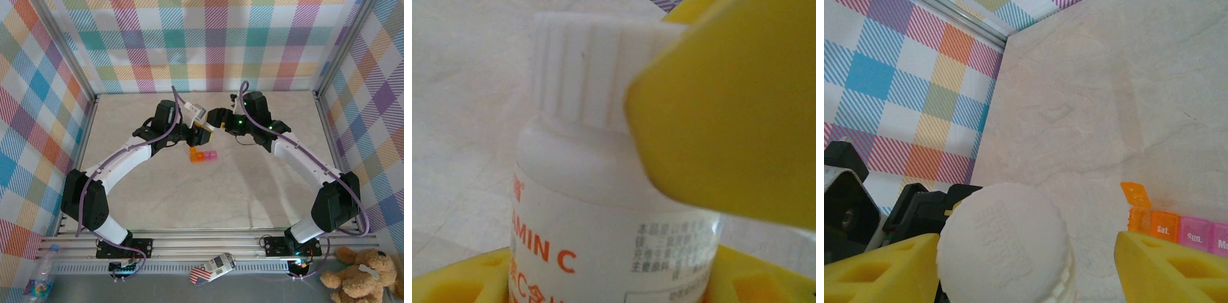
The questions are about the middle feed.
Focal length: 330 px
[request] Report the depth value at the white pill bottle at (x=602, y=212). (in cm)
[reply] 5.7 centimeters
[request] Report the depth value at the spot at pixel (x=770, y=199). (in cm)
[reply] 3.1 centimeters
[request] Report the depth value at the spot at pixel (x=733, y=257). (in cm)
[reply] 8.3 centimeters
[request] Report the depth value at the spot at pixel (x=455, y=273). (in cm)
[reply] 7.2 centimeters
